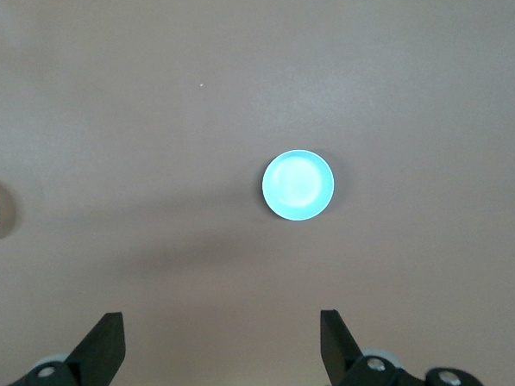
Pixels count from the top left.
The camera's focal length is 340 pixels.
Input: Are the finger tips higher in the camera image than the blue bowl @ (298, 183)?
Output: No.
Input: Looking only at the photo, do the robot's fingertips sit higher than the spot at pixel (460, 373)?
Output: Yes.
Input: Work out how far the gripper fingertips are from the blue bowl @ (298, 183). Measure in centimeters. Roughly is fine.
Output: Around 45 centimeters, I'd say.
